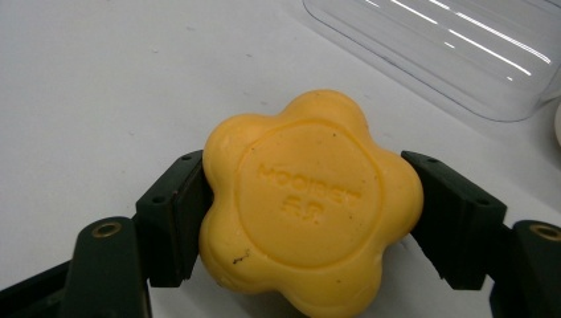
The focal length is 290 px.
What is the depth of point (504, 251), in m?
0.064
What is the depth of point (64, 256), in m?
0.102
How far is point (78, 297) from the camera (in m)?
0.046
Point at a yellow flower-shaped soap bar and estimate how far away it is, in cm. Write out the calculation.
Location: (318, 194)
Edge pixels: (275, 289), (342, 94)
Apparent size = √((342 − 275)² + (289 − 94)²) = 206 px
Actual size ≈ 5.2 cm
Depth = focal length × actual size / apparent size = 290 × 5.2 / 206 = 7.3 cm
